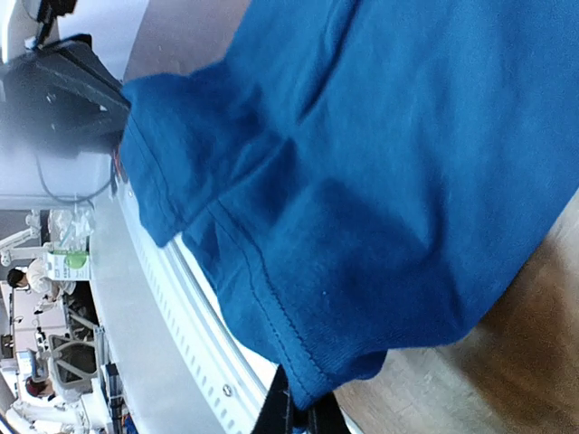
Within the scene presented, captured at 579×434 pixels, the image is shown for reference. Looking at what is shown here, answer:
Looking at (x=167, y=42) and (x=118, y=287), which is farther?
(x=118, y=287)

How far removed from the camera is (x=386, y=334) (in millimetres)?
89

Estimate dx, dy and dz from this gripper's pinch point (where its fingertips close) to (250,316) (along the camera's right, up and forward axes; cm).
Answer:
(-1.7, 1.8, 1.4)

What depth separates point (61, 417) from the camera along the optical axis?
0.554 m

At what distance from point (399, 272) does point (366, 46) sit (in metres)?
0.094

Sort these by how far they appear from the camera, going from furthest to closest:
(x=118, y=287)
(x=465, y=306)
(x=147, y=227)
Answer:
(x=118, y=287)
(x=147, y=227)
(x=465, y=306)

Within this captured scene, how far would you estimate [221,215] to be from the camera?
0.132 m

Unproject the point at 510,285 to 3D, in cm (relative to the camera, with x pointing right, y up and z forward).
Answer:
(7.4, -2.4, 8.5)

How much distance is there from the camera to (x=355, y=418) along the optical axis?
127 millimetres

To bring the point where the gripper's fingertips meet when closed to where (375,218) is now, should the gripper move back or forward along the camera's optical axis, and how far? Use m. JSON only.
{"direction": "forward", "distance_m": 0.020}

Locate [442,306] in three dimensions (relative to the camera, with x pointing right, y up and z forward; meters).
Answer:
(0.052, -0.032, 0.095)

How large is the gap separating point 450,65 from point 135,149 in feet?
0.525

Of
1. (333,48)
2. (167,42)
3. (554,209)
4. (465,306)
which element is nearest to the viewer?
(554,209)

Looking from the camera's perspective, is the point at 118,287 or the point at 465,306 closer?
the point at 465,306

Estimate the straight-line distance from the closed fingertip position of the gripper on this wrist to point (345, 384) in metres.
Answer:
0.055

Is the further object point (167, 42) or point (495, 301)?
point (167, 42)

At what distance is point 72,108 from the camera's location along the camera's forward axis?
159mm

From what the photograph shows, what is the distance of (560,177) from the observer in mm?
69

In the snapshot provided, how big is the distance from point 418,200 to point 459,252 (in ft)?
0.078

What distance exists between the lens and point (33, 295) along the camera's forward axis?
2.443 meters

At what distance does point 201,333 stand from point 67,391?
7.483 feet

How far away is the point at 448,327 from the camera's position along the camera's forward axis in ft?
0.308

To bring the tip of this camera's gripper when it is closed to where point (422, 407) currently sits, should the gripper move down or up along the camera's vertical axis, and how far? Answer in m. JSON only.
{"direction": "down", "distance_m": 0.026}

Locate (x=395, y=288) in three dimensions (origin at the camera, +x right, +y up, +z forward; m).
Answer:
(0.034, -0.025, 0.097)

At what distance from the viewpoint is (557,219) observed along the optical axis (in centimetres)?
7.3

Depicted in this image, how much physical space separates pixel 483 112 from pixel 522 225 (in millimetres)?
39

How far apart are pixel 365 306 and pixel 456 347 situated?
4.4 centimetres
